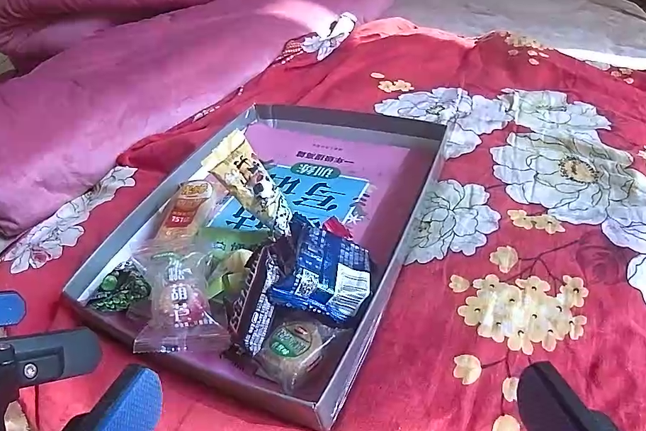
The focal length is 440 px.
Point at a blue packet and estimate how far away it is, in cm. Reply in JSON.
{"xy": [329, 281], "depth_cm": 25.5}
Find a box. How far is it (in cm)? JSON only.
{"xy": [392, 152], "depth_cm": 42.1}
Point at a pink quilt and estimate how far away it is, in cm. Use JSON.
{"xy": [125, 40], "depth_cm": 58.5}
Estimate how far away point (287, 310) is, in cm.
26.2
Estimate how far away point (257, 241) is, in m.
0.334
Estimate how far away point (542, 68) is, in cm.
57.7
